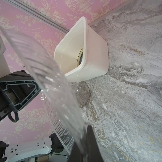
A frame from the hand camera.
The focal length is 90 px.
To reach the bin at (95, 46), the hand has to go right.
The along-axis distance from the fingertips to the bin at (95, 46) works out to 0.355 meters.
